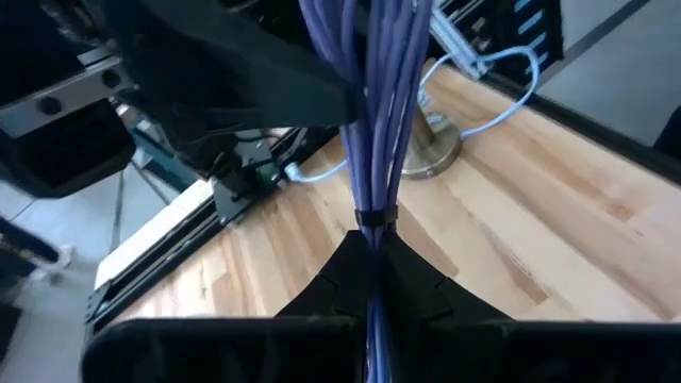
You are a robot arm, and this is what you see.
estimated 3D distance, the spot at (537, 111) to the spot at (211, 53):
39.7 centimetres
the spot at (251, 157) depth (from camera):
56.8 centimetres
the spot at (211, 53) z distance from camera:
10.9 centimetres
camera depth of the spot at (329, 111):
9.8 centimetres
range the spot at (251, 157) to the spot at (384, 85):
49.6 centimetres
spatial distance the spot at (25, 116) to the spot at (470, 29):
58.3 centimetres
